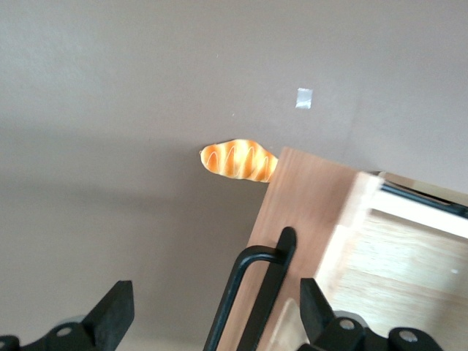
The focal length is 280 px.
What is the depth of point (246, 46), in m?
0.428
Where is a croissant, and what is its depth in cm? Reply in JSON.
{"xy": [239, 159], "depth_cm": 42.4}
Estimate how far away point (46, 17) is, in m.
0.384
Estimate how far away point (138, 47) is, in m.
0.407
